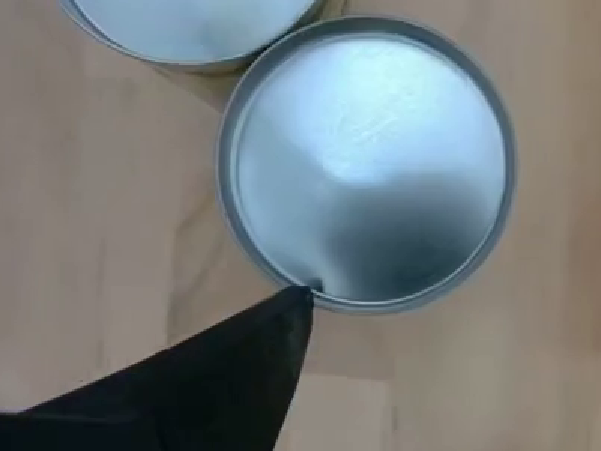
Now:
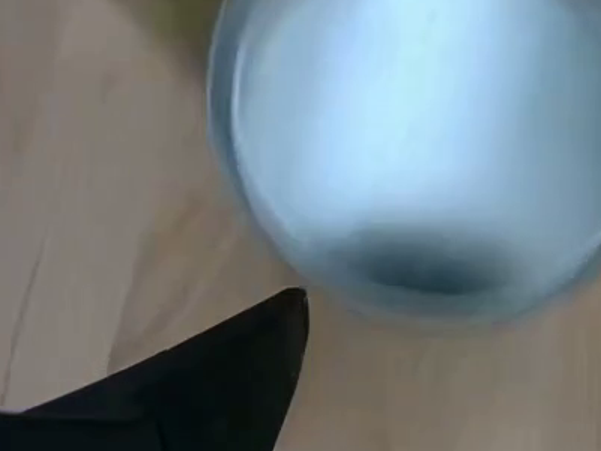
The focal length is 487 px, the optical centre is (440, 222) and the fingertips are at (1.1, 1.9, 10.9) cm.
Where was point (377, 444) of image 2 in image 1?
[384, 359]
